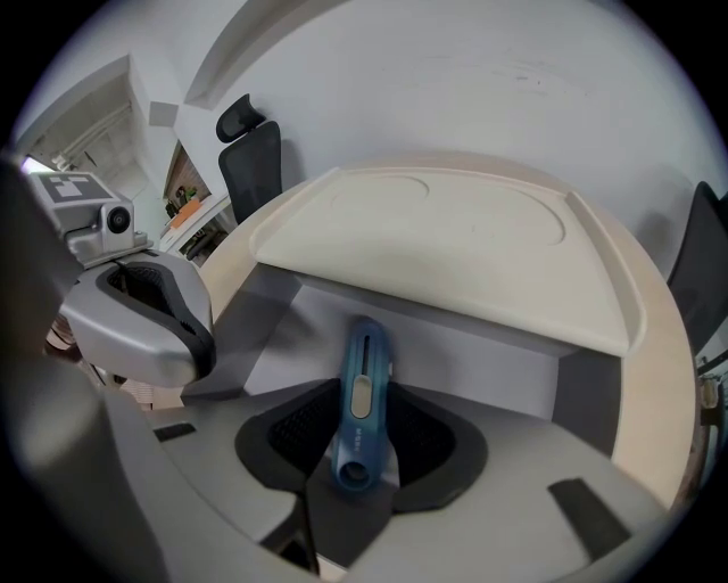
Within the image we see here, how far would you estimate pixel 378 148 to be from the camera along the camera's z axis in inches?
21.25

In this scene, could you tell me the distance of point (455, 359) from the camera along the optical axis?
0.351 ft

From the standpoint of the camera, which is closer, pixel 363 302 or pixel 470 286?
pixel 470 286

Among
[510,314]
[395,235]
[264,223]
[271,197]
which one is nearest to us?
[510,314]

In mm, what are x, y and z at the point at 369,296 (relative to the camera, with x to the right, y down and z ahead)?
(3, 3, 137)

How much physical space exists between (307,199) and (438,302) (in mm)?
149

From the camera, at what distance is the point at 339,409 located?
0.313 feet

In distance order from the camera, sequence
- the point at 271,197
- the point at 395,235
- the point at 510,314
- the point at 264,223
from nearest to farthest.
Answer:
the point at 510,314 → the point at 395,235 → the point at 264,223 → the point at 271,197

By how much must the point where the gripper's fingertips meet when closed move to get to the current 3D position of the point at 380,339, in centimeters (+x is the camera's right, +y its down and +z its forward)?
(1.7, -2.2, 0.4)

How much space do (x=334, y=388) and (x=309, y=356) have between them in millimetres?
45

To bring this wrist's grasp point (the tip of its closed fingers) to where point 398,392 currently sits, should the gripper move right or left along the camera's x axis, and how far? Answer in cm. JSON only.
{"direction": "right", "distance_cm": 2.6}

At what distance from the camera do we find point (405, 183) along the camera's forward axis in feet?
0.441

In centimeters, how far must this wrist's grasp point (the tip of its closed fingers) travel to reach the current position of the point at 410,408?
4.3

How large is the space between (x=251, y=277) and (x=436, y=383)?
0.512 ft

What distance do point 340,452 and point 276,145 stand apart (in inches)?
36.17

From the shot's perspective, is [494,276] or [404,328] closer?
[494,276]

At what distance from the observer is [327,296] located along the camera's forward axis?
159 mm

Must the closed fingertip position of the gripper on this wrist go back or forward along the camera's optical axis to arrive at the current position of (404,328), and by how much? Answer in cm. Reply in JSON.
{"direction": "forward", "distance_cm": 2.1}

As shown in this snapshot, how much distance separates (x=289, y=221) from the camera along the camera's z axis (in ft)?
0.444

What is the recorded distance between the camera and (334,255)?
9.6cm

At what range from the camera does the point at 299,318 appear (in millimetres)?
153

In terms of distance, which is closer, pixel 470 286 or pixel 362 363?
pixel 470 286

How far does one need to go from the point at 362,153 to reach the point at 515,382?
805 mm

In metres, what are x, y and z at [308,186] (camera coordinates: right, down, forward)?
(-0.056, -0.106, 0.149)

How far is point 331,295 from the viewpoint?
0.158 metres

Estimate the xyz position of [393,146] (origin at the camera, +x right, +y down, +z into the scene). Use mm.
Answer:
(102, -537, 510)

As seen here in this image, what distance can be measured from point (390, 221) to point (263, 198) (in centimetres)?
90.7
